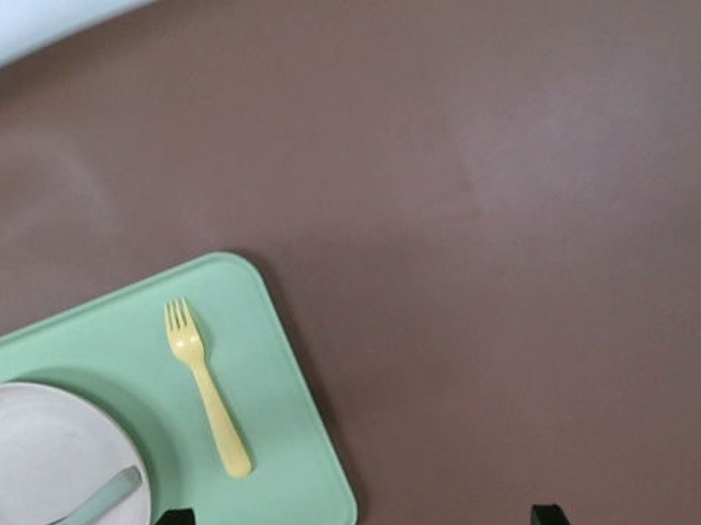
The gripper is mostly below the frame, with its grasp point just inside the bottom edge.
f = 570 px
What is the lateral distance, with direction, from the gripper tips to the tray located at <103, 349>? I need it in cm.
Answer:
23.5 cm left.
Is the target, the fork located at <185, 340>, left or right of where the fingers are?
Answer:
Left.
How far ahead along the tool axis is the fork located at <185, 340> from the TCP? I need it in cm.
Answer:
30.0 cm.
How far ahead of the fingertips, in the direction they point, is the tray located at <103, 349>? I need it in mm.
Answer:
308 mm.
